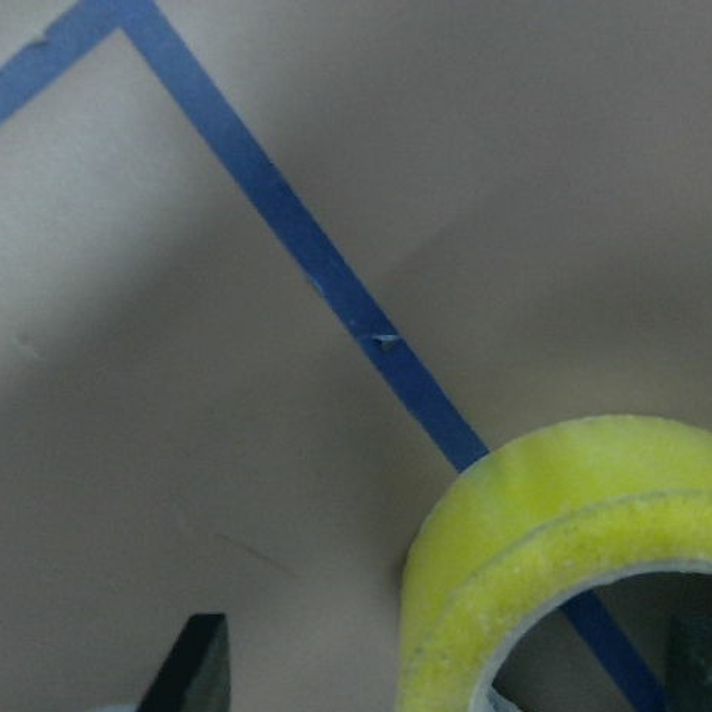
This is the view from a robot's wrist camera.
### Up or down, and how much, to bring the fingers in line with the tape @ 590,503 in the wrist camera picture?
A correction of 3.3 centimetres up.

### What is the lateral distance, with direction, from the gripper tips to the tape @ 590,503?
It comes to 2.9 centimetres right.

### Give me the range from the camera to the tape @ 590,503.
14.5 centimetres, roughly.

